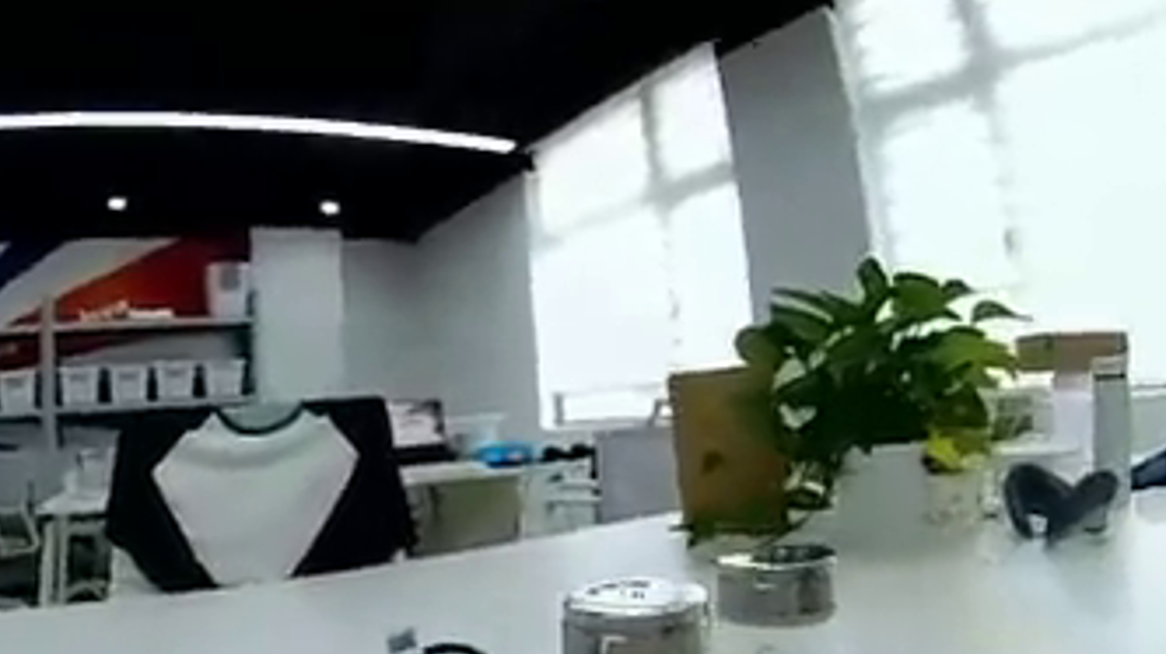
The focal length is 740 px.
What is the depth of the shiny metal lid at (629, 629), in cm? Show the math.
Real size ≈ 5.1 cm
Edges: (561, 629), (705, 629)
Size in the image = 705 - 561 = 144 px
Distance from the camera = focal length × real size / size in the image = 740 × 5.1 / 144 = 26.2 cm
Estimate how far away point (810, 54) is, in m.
2.520
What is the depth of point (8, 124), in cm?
277.0
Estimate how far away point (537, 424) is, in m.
4.529
